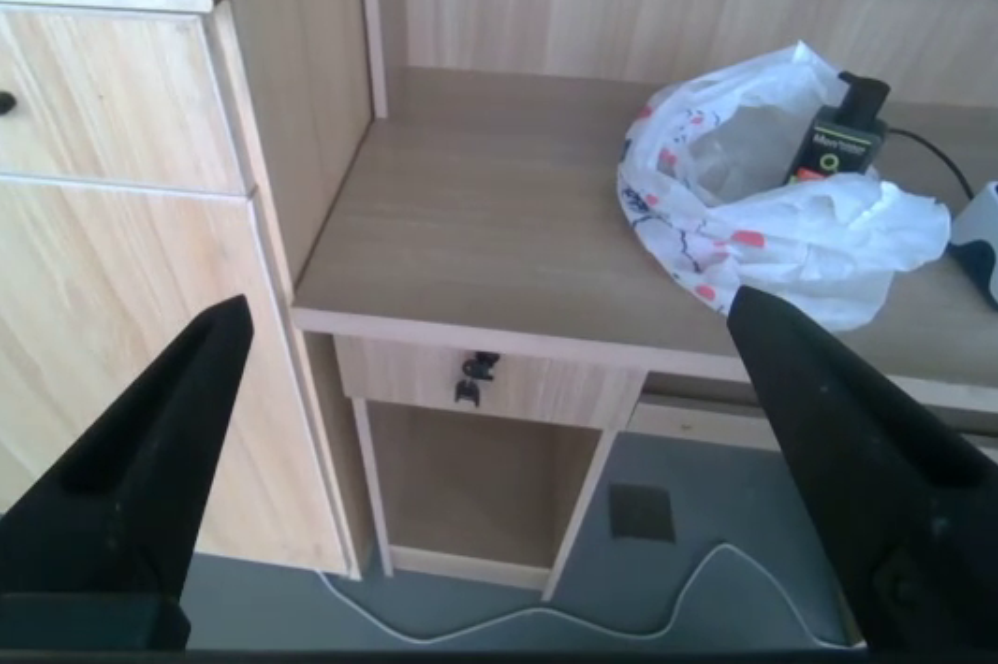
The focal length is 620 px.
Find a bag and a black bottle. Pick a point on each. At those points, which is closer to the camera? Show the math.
Bag: pixel (811, 242), depth: about 47.5 cm
Black bottle: pixel (845, 137), depth: about 55.3 cm
Compare the depths: 47.5 < 55.3
Closer: bag
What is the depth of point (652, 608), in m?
1.017
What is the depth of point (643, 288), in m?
0.548
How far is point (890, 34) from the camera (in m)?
0.698
